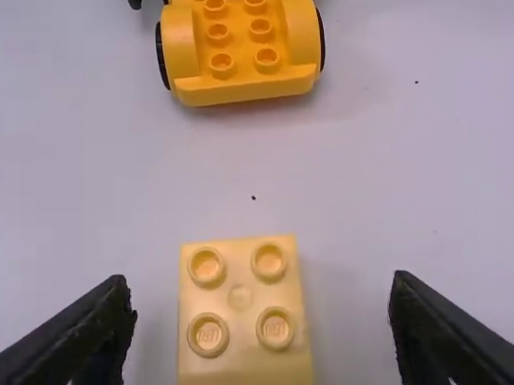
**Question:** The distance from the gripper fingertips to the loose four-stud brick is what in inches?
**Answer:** 0.2 inches.

